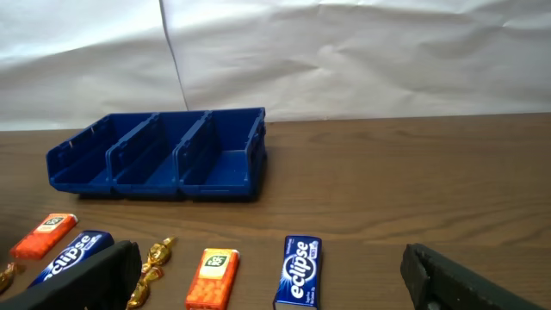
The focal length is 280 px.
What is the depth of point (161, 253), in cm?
31.2
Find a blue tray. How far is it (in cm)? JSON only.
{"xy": [165, 154], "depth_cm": 51.6}
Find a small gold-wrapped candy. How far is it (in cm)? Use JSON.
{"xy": [159, 252], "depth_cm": 31.1}
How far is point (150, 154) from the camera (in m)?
0.470
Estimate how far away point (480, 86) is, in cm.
54.0
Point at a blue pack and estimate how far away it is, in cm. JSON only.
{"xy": [297, 295], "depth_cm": 24.1}
